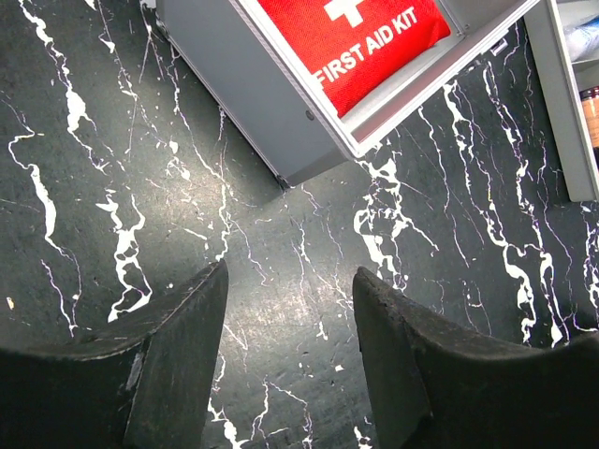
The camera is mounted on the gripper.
Measured from the camera, the medicine kit near (253, 84) is 22 cm away.
The segment joining point (20, 206) and the medicine kit near (253, 84) has a length of 17 cm.
The distance between the camera and point (386, 380) comes out to 10 cm.
Straight-line distance, point (168, 79) to point (59, 80): 7 cm.
